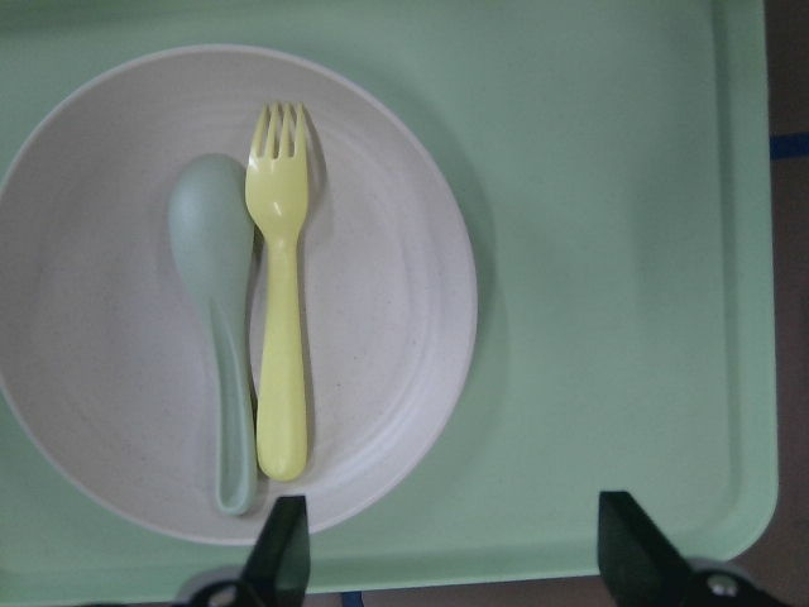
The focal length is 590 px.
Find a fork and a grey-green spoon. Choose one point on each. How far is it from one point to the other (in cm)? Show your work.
Fork: at (276, 182), depth ≈ 23.5 cm
Grey-green spoon: at (211, 230), depth ≈ 24.4 cm
Offset in the image plane ≈ 3.4 cm
Depth offset = 24.4 − 23.5 = 0.9 cm
Total distance = √(offset in the image plane² + depth offset²) = √(3.4² + 0.9²) = 3.5 cm
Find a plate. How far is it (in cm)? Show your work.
Location: (108, 378)
Edges: (238, 46), (238, 544)
Span in the image = 544 − 46 = 498 px
True span ≈ 20.3 cm
Depth = focal length × true span / span in the image = 590 × 20.3 / 498 = 24.1 cm
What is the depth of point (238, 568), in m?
0.27
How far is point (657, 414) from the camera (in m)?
0.26
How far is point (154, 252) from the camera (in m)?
0.25
